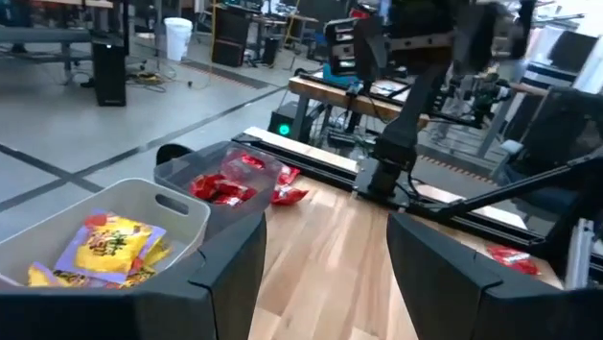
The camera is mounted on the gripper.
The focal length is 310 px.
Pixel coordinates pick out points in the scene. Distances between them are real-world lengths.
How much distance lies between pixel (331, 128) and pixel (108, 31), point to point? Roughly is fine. Around 9ft
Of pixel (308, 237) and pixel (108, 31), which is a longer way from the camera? Pixel (108, 31)
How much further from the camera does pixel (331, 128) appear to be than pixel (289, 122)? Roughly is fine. Around 2ft
